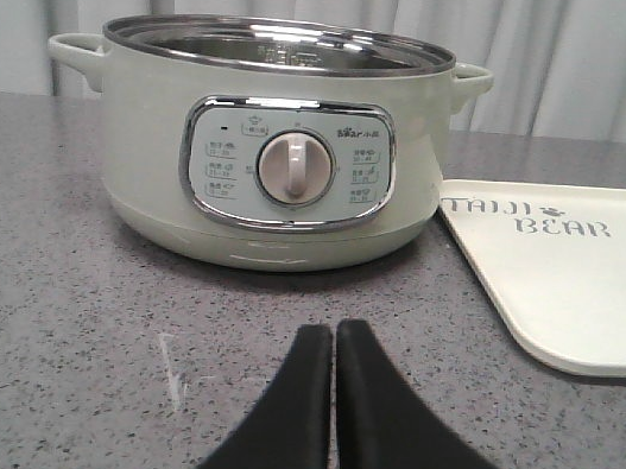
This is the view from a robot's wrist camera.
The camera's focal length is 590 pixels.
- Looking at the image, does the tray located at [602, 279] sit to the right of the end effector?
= Yes.
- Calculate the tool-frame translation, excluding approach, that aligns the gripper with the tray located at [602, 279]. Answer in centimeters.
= 19.1 right; 11.9 down
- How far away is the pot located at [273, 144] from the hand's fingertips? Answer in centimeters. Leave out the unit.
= 20.1
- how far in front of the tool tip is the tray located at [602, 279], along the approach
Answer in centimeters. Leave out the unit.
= 25.5
